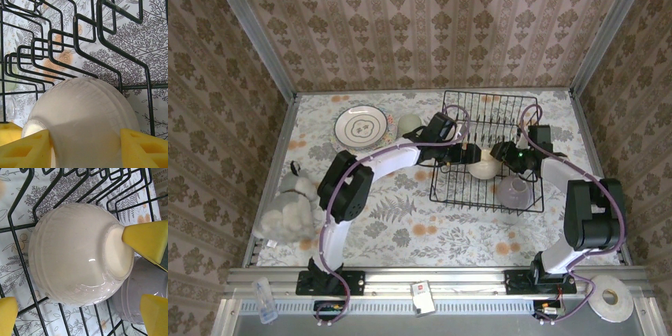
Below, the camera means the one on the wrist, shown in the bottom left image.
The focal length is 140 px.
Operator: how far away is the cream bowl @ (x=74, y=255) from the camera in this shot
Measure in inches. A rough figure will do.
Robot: Around 4 in.
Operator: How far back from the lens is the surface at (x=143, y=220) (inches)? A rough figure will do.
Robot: Around 14 in.
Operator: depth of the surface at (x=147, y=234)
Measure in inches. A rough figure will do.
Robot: Around 4 in.
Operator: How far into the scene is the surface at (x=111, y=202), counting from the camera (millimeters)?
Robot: Around 271 mm.
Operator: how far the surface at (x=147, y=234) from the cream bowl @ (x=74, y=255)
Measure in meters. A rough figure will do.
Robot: Around 0.06 m.
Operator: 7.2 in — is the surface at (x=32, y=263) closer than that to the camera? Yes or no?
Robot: Yes.
